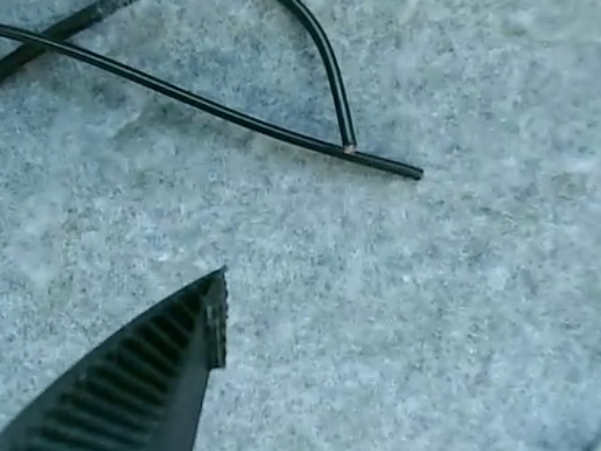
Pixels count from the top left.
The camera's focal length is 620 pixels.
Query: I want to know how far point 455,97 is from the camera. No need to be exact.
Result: 19 centimeters
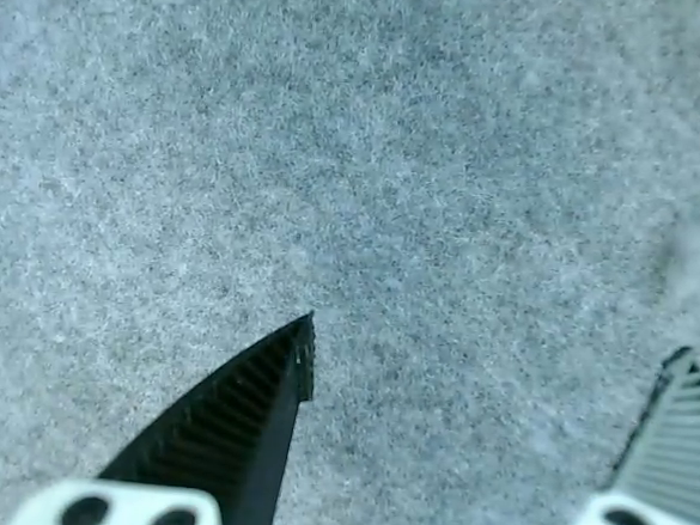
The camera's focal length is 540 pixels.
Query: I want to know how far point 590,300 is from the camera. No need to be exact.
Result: 17 centimeters
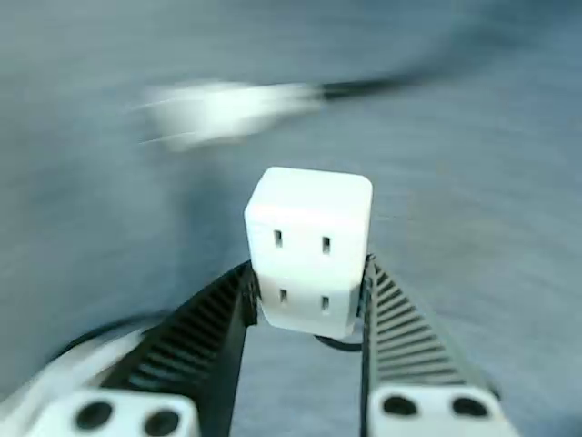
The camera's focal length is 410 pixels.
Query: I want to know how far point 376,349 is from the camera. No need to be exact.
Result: 9 centimeters
